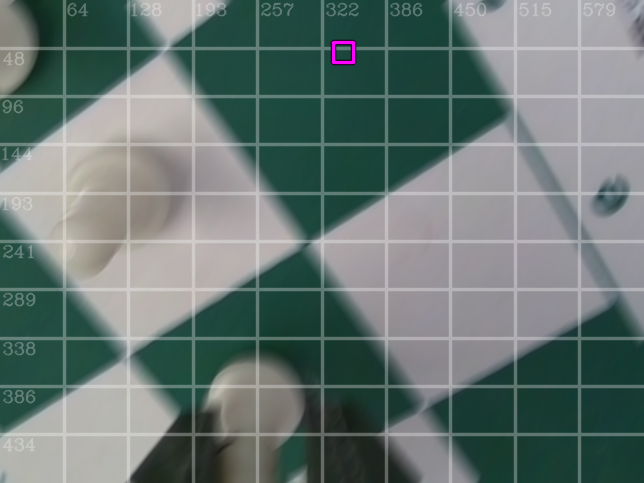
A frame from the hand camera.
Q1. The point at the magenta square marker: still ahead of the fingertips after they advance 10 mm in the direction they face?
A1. Yes

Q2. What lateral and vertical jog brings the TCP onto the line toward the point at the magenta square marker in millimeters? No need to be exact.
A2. Correction is 9 mm right and 54 mm up.

